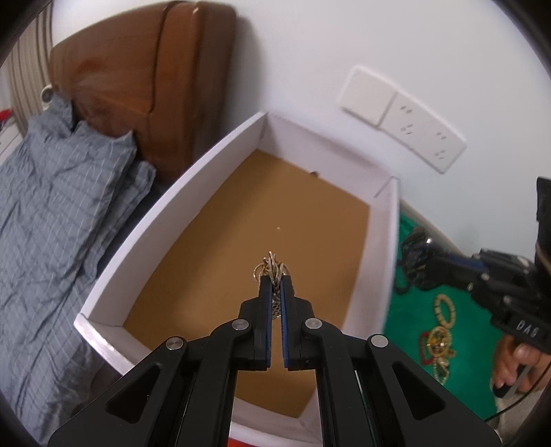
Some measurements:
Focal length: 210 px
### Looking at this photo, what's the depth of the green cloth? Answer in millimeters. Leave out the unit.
333

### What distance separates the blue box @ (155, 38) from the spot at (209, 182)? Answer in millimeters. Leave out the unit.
Can't see any blue box.

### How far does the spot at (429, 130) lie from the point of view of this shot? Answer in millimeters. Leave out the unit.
282

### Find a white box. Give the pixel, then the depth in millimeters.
(165, 220), 253 millimeters

